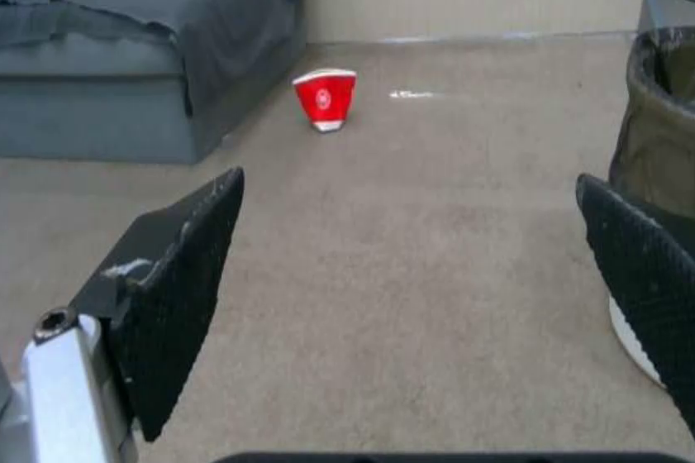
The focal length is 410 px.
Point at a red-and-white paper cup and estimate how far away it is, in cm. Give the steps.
Position in the image: (325, 91)
Opposite edges: (304, 109), (354, 88)
Apparent span = sqrt((354 - 304)^2 + (109 - 88)^2) = 54 px
Physical span ≈ 12.6 cm
Distance = focal length * physical span / apparent span = 410 * 12.6 / 54 = 95.7 cm
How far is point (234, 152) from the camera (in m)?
0.94
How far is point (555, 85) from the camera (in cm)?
110.2
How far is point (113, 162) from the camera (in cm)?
92.5
